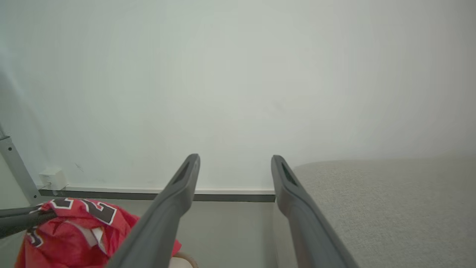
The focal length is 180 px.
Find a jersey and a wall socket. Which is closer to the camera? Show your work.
Jersey: pixel (74, 226), depth ≈ 23.5 cm
Wall socket: pixel (52, 178), depth ≈ 81.5 cm
Depths: 23.5 < 81.5
Answer: jersey
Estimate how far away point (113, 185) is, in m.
0.861
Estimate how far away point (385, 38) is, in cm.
54.2
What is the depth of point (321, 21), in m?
0.539
